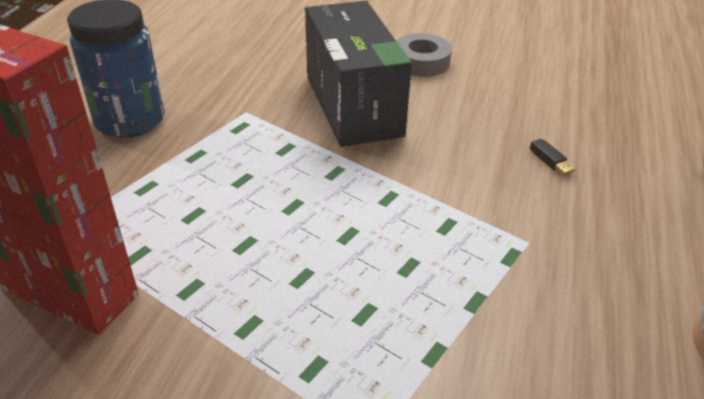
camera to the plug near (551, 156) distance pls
58.3 cm
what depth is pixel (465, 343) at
44.0 cm
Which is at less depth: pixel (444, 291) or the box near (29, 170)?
the box near (29, 170)
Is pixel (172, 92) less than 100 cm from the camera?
yes
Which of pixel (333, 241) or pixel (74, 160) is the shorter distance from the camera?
pixel (74, 160)
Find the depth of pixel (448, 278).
48.4 cm
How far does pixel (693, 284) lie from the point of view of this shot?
48.3 cm
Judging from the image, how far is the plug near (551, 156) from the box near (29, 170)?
41.4 cm
